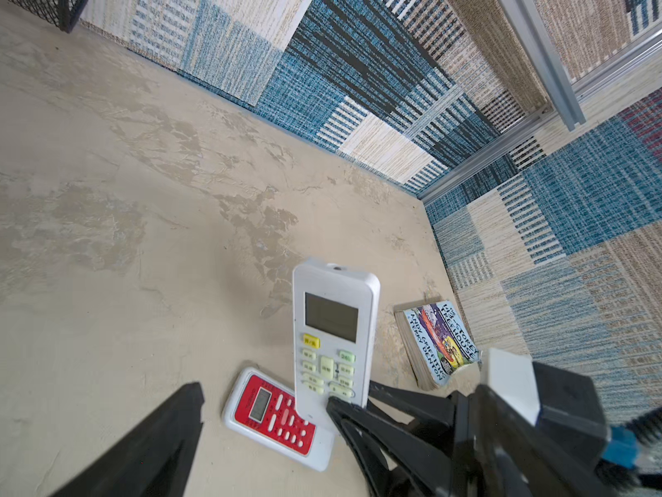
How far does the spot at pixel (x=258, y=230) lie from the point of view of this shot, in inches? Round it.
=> Around 16 inches.
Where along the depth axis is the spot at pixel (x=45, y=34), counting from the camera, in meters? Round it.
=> Around 0.32 meters.
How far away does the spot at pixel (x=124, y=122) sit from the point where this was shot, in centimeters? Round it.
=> Around 34 centimeters.
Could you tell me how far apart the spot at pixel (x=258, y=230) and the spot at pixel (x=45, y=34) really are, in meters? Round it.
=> Around 0.32 meters.
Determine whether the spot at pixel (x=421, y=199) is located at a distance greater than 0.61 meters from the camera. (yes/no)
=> Yes.
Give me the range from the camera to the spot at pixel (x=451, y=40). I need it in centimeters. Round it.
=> Around 48 centimeters.
